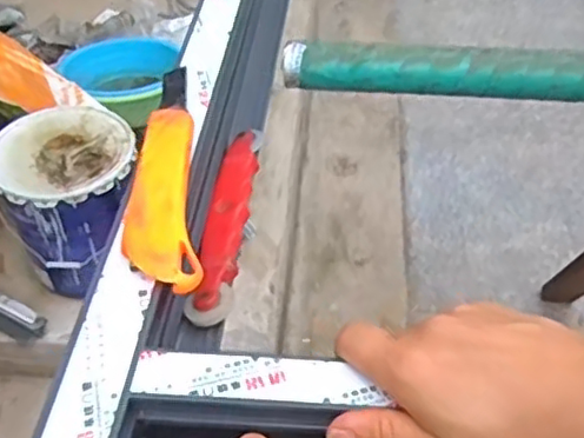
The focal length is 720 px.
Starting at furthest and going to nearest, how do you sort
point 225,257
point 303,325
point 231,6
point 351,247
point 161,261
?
point 351,247
point 303,325
point 231,6
point 225,257
point 161,261

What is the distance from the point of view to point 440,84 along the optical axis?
0.698 m

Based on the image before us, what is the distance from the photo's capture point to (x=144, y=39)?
7.236 feet

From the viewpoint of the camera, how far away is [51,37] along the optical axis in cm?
228.1

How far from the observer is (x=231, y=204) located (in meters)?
0.514

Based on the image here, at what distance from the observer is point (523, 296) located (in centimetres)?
180.3

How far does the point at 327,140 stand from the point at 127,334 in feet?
6.145

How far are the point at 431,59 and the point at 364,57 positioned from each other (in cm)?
6.5

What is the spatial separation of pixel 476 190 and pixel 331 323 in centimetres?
64.4

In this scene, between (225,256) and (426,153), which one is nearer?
(225,256)

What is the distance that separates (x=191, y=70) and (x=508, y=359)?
0.336 m

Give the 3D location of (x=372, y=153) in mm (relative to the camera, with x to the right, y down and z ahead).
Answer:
(245, -198, 2181)

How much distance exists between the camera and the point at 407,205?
2.013 m

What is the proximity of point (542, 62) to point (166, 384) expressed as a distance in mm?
506

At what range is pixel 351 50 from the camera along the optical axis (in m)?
0.707

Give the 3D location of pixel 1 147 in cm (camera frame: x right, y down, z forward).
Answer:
(-57.5, -14.1, 146.1)

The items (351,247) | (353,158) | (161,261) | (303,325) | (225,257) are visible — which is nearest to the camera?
(161,261)

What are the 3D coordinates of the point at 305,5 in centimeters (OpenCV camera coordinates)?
(4.7, -73.2, 247.6)

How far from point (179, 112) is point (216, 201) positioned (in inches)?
2.85

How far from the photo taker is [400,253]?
6.176 ft

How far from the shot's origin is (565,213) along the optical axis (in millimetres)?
1934

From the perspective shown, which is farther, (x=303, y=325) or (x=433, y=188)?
(x=433, y=188)

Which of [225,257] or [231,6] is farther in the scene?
[231,6]
